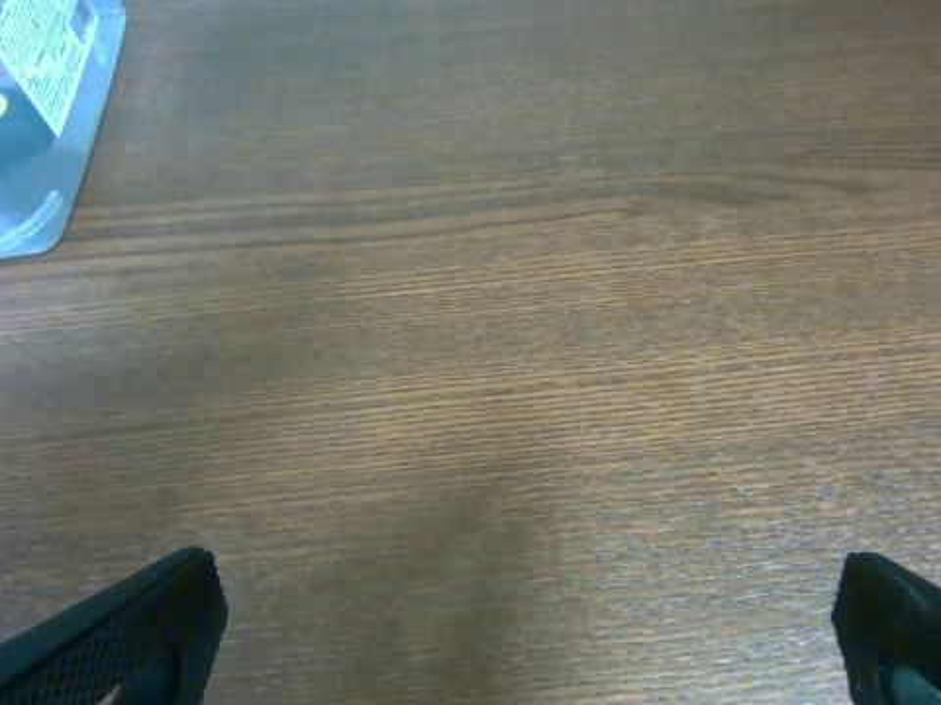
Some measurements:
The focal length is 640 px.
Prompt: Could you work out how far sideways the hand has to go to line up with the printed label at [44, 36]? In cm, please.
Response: 18.9 cm left

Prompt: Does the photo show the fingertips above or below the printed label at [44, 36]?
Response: below

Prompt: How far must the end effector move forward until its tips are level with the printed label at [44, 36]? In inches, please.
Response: 7.9 in

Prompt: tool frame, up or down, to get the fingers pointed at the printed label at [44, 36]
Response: up

